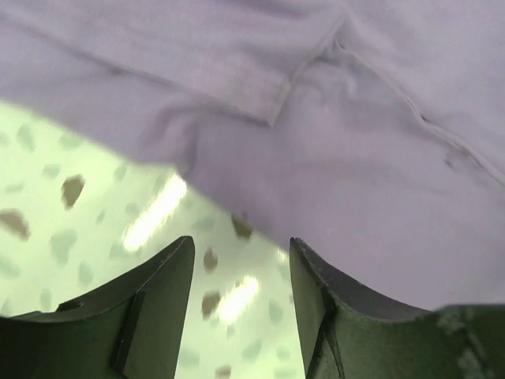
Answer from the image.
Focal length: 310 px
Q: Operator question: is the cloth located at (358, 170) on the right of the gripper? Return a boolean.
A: true
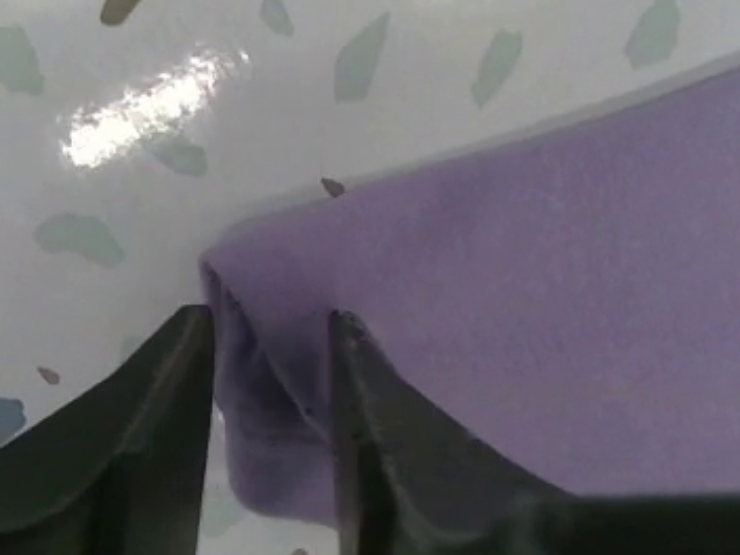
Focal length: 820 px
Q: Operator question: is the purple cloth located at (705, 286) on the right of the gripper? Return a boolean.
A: true
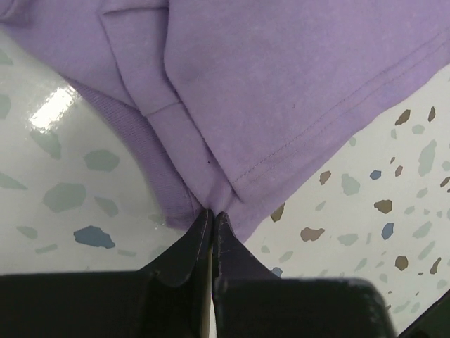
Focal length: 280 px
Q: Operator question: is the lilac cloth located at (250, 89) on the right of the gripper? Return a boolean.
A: true
